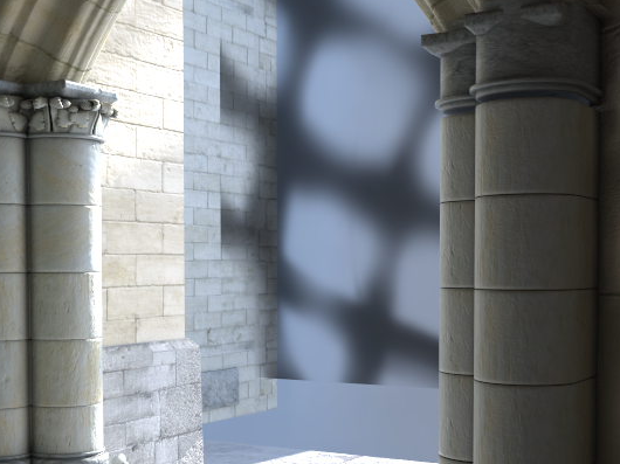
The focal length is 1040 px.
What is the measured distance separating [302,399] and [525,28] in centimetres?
770

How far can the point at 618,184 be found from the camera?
2.66 metres

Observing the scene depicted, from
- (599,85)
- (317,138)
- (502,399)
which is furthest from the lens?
(317,138)

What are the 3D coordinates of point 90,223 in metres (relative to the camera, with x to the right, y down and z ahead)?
(-0.76, -0.03, 3.58)

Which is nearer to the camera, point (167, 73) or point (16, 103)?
point (16, 103)

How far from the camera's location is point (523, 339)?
2.50m

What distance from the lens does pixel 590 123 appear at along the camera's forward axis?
266 cm

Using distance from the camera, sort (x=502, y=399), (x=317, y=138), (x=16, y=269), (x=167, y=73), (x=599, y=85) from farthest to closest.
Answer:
(x=317, y=138), (x=167, y=73), (x=16, y=269), (x=599, y=85), (x=502, y=399)

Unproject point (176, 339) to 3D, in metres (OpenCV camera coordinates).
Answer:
(-0.60, 0.48, 4.61)

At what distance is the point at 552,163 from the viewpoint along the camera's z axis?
2518 millimetres

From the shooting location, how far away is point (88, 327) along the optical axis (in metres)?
3.56

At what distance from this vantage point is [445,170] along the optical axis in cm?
283

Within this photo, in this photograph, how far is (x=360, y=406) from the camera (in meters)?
9.59

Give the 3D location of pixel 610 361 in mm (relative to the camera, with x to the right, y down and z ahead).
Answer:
(778, 337, 2672)

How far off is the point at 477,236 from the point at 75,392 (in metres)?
1.61

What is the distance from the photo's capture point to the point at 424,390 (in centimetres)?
927

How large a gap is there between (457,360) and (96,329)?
4.64 feet

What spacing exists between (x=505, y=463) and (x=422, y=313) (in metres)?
2.20

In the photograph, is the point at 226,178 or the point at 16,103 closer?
the point at 16,103

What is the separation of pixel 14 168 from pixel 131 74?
1027mm

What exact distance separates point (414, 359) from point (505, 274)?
2.23m

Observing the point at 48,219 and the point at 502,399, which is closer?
the point at 502,399

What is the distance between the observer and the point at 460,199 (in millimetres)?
2771
